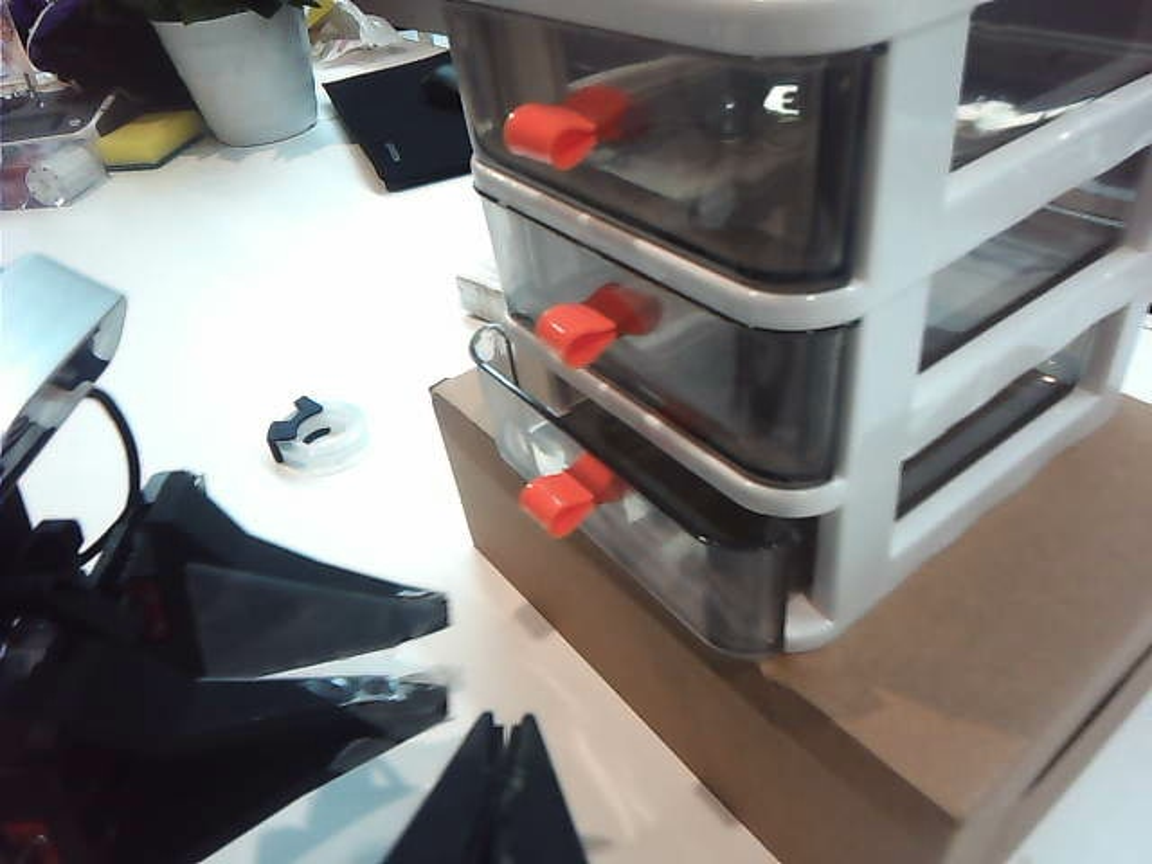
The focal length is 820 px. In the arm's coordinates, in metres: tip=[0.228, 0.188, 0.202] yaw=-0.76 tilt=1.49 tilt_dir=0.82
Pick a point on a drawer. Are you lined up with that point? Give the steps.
Drawer: pixel (899, 270)
Where the gripper would land if it went straight down: below the picture
Offset right in the picture ~ 0.066 m
Offset up in the picture ~ 0.087 m
Picture right, in the arm's axes = (cos(yaw), sin(yaw)) = (cos(-0.76), sin(-0.76)) = (0.725, -0.689)
Picture up, in the arm's axes = (-sin(yaw), cos(yaw)) = (0.689, 0.725)
Move = offset right * picture right + offset up * picture up = 0.066 * (0.725, -0.689) + 0.087 * (0.689, 0.725) = (0.108, 0.018) m
Target = tip + move = (0.228, 0.188) + (0.108, 0.018) = (0.336, 0.206) m
Distance to move = sqrt(0.108**2 + 0.018**2) = 0.109 m
Lined up (within 0.02 m)? 0.109 >= 0.02, so no
